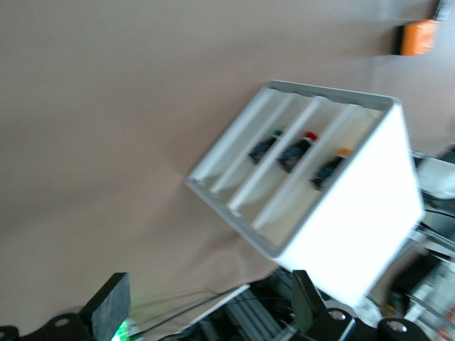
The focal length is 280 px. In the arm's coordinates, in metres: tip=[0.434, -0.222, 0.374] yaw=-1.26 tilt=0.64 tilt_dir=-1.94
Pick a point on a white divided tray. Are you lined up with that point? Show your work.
White divided tray: at (340, 232)
Going straight down, the gripper lands at: (108, 123)
Gap right in the picture ≈ 0.257 m
Gap up in the picture ≈ -0.140 m
Picture right, in the arm's axes = (cos(yaw), sin(yaw)) = (cos(-1.26), sin(-1.26)) = (0.306, -0.952)
Picture up, in the arm's axes = (-sin(yaw), cos(yaw)) = (0.952, 0.306)
Move = gap right × picture right + gap up × picture up = 0.257 × (0.306, -0.952) + (-0.140) × (0.952, 0.306) = (-0.055, -0.288) m
New position = tip + move = (0.434, -0.222) + (-0.055, -0.288) = (0.379, -0.510) m
Distance to move = √((-0.055)² + (-0.288)²) = 0.293 m
Lined up (within 0.02 m)? 0.293 ≥ 0.02, so no
